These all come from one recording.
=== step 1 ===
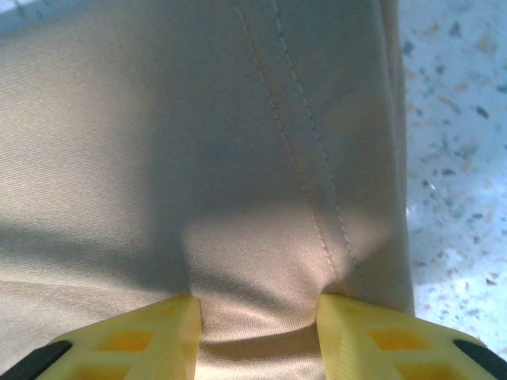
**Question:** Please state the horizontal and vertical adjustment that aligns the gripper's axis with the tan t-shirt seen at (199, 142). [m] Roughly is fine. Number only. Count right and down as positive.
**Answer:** (-0.01, -0.05)

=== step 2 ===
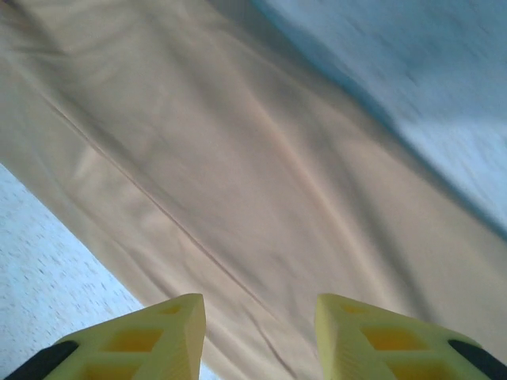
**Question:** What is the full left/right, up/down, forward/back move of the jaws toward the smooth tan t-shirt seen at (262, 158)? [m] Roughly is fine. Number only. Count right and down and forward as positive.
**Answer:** (0.00, -0.02, 0.09)

